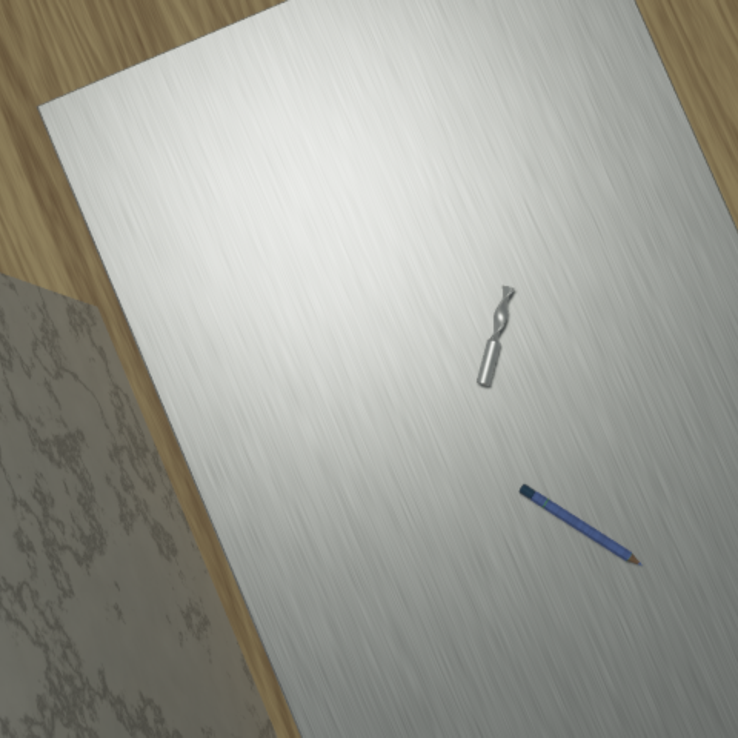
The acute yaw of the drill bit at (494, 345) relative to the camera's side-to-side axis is 75 deg.
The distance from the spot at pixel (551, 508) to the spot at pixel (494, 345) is 14.5 centimeters.
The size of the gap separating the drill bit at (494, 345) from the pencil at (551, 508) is 8.7 centimeters.
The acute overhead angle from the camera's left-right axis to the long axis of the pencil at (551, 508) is 33 deg.
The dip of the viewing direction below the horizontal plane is 85 deg.
